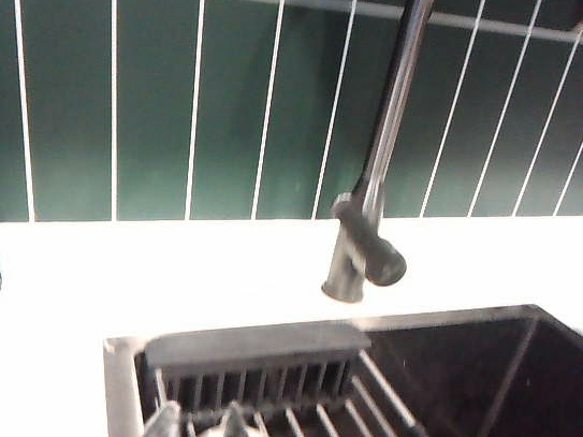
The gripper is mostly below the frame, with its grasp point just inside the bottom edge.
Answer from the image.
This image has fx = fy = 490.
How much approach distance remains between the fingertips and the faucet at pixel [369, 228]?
~32.4 centimetres

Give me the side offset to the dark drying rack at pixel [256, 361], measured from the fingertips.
1.2 centimetres to the right

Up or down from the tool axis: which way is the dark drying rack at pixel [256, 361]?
Down

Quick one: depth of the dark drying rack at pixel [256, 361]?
~43.1 centimetres

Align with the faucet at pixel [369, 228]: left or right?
Right

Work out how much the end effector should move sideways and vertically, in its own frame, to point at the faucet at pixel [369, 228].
11.5 centimetres to the right, 13.5 centimetres down

